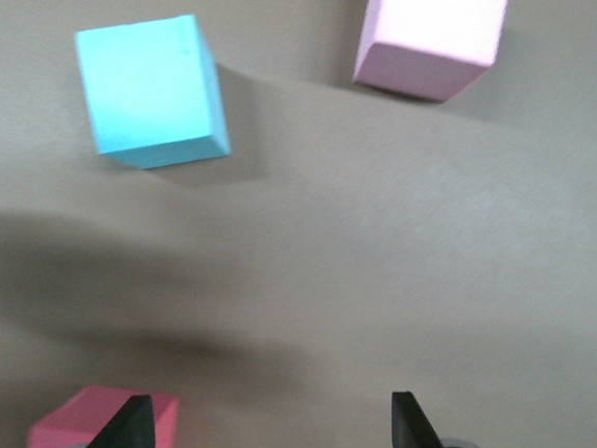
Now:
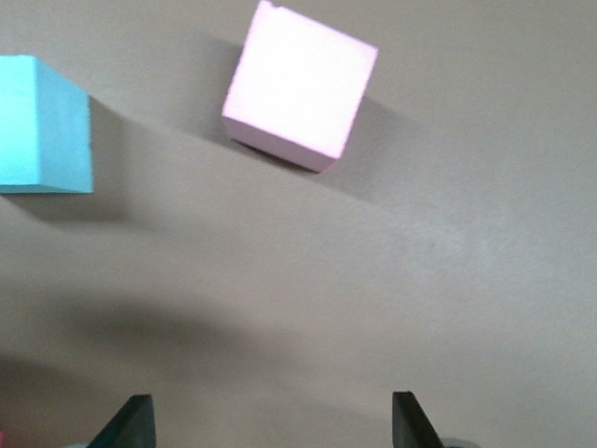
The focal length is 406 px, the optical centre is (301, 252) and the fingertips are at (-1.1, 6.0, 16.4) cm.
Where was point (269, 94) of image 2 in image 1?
[416, 13]
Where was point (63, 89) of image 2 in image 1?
[207, 51]
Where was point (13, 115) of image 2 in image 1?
[180, 73]
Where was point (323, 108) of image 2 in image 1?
[470, 17]
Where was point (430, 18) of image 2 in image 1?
out of view
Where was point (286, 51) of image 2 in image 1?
out of view
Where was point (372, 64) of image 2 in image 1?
out of view
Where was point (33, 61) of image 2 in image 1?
[193, 19]
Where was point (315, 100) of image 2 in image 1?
[462, 11]
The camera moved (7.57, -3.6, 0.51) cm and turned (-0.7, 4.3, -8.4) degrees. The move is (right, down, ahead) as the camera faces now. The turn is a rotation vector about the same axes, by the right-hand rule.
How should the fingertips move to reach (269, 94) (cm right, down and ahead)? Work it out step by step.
Match in image 1: (416, 13)
Lens distortion: small
Corrected for the turn = (416, 13) rotated by (0.7, -4.3, 8.4) degrees = (418, 28)
Parallax in x = 418 - 269 = 149 px
Pixels from centre = 418 - 301 = 117 px
Depth = (focal length * move right - pixels from centre * move ahead) / parallax = (406 * 7.57 - 117 * 0.51) / 149 = (3073.42 - 59.67) / 149 = 3013.75 / 149 = 20.2 cm
Right of the camera = (x - centre x) * depth / focal length = (269 - 301) * 20.2 / 406 = -1.6 cm
Down from the camera = (y - centre y) * depth / focal length = (94 - 252) * 20.2 / 406 = -7.9 cm
From the fingertips = (right, down, depth) - fingertips = (-1.6, -7.9, 20.2) - (-1.1, 6.0, 16.4) = (-0.5, -13.9, 3.8) cm
Between the fingers? no
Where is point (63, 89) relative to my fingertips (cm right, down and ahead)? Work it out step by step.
Match in image 1: (207, 51)
Lens distortion: small
Corrected for the turn = (207, 51) rotated by (0.7, -4.3, 8.4) degrees = (205, 27)
Parallax in x = 205 - 63 = 142 px
Pixels from centre = 205 - 301 = -96 px
Depth = (focal length * move right - pixels from centre * move ahead) / parallax = (406 * 7.57 - (-96) * 0.51) / 142 = (3073.42 - (-48.96)) / 142 = 3122.38 / 142 = 22.0 cm
Right of the camera ~ -13.1 cm
Down from the camera ~ -9.0 cm
From the fingertips = (right, down, depth) - fingertips = (-13.1, -9.0, 22.0) - (-1.1, 6.0, 16.4) = (-12.0, -15.0, 5.6) cm
Between the fingers? no
